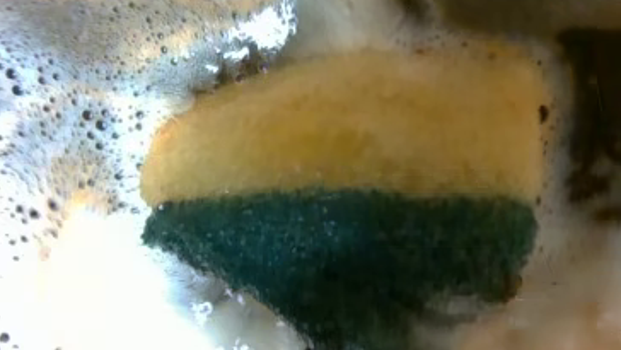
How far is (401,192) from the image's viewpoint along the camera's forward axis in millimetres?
73

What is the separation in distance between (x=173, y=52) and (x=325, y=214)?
3.4 cm

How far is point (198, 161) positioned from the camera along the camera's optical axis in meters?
0.083

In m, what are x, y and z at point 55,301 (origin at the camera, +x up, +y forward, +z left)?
(-0.021, 0.101, 0.043)

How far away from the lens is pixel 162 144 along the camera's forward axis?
87mm

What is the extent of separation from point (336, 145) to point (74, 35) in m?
0.043

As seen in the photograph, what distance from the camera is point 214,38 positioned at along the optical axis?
82mm

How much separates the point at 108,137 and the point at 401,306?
0.052 metres

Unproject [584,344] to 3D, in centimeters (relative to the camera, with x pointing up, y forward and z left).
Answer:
(-2.8, 8.8, -4.5)

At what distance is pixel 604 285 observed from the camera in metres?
0.083

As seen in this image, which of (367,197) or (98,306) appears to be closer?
(367,197)

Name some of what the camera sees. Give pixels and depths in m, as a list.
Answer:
- yellow-and-green sponge [343,186]: 0.074 m

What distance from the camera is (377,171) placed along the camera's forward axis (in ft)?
0.242

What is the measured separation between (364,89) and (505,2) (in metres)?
0.023

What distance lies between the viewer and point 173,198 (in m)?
0.084

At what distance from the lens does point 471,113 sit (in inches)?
2.95

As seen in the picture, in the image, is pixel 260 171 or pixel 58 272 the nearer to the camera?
pixel 260 171
